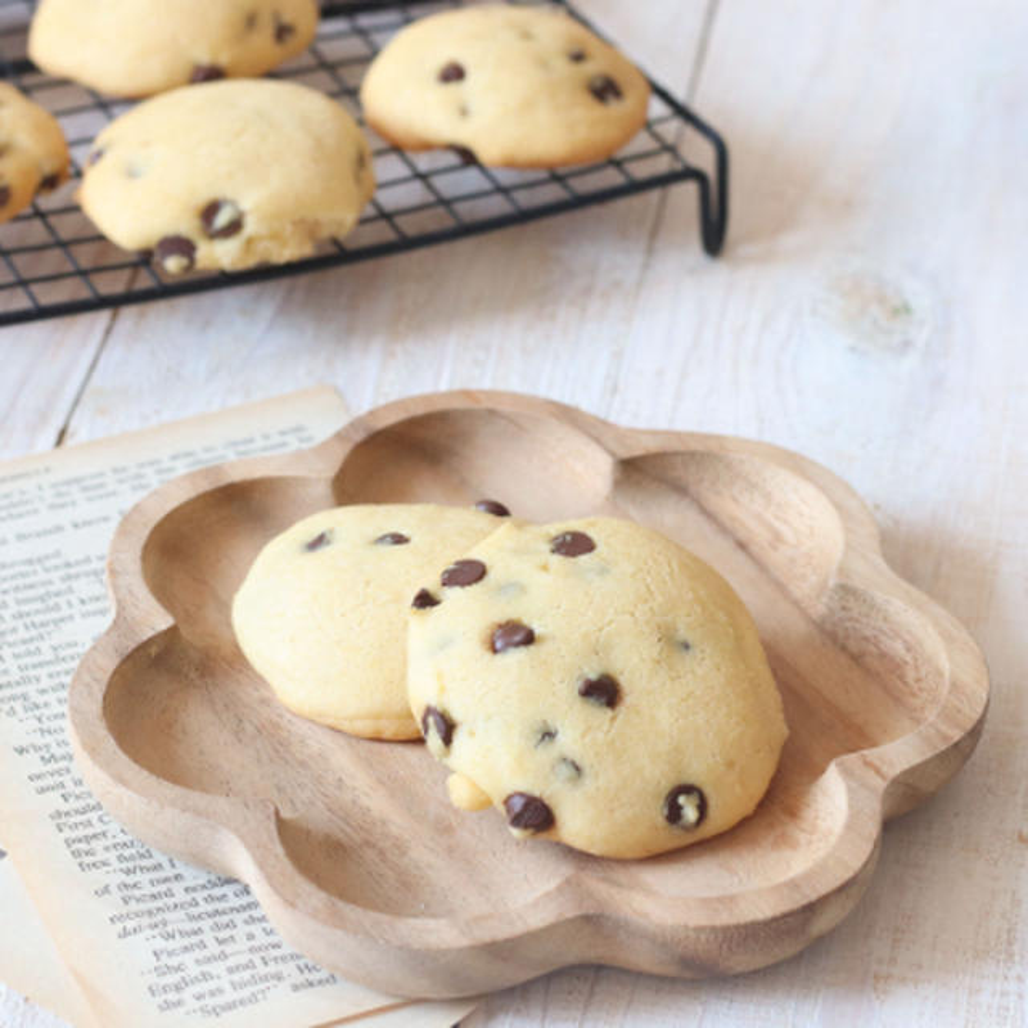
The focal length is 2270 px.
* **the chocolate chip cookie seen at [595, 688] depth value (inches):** 14.4
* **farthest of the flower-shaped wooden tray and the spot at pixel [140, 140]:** spot at pixel [140, 140]
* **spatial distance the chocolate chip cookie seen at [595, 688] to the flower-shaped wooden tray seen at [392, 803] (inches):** 1.8
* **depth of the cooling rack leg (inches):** 22.4
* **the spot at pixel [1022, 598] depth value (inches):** 17.8
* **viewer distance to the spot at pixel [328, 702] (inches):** 15.4
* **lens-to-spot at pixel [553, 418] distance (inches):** 17.5
